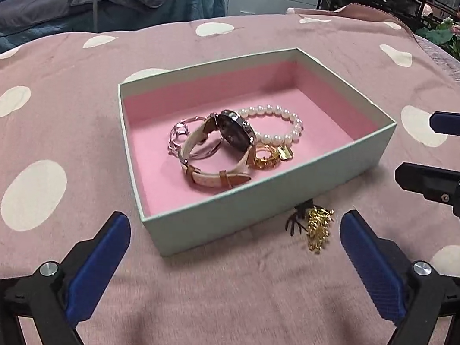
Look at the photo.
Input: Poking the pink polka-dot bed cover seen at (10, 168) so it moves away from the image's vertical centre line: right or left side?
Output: Right
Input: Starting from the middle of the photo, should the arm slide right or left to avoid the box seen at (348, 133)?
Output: Left
